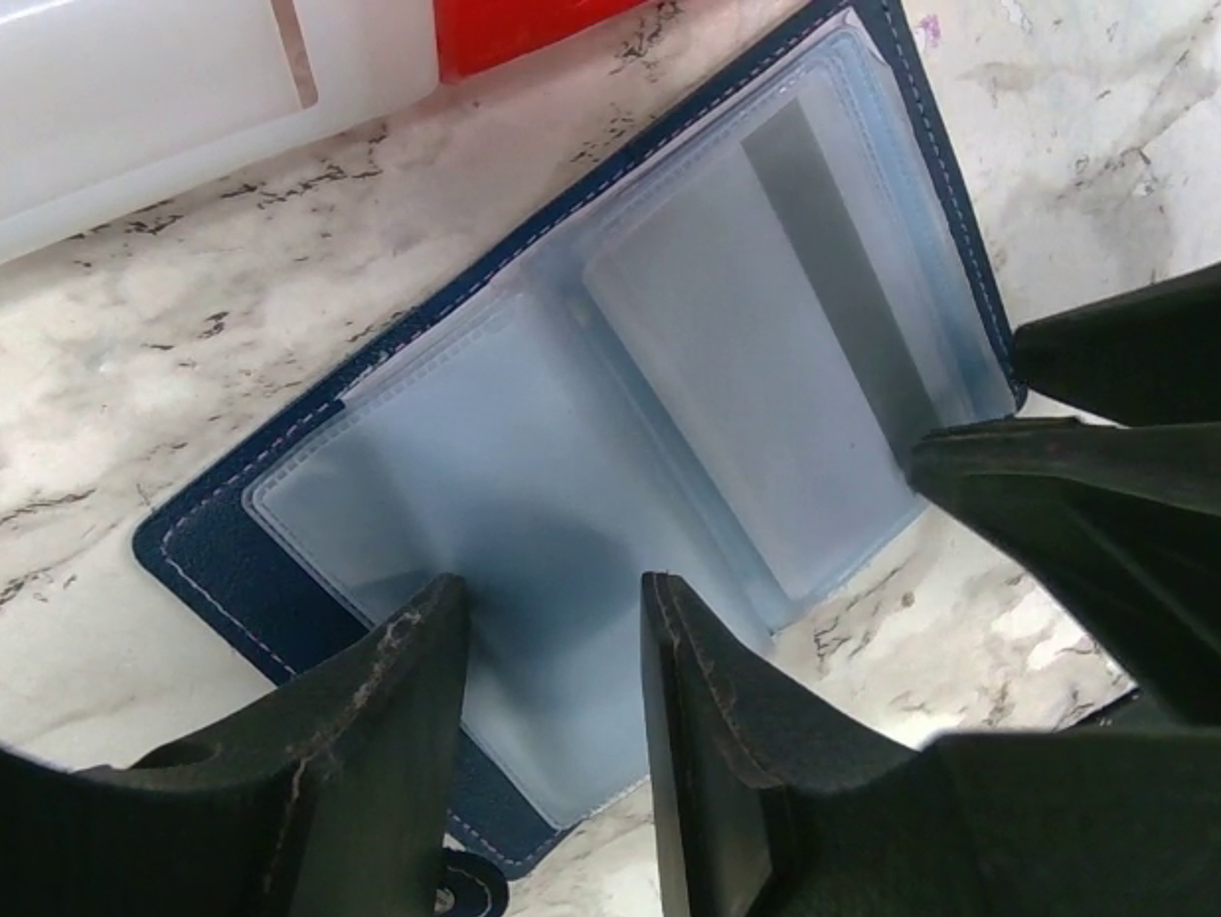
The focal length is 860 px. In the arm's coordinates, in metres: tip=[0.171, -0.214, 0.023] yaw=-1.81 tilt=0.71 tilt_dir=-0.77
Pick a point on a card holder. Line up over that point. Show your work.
Card holder: at (651, 400)
Going straight down, the gripper lands at: (538, 574)
Error right in the picture ≈ 0.021 m
Error up in the picture ≈ 0.032 m
Picture right, in the arm's axes = (cos(yaw), sin(yaw)) = (cos(-1.81), sin(-1.81)) = (-0.237, -0.972)
Picture up, in the arm's axes = (-sin(yaw), cos(yaw)) = (0.972, -0.237)
Move = error right · picture right + error up · picture up = 0.021 · (-0.237, -0.972) + 0.032 · (0.972, -0.237) = (0.026, -0.028) m
Goal = tip + move = (0.171, -0.214) + (0.026, -0.028) = (0.197, -0.242) m
Length of the move = √(0.026² + (-0.028)²) = 0.038 m
Lined up before the move (within 0.02 m)? 0.038 ≥ 0.02, so no
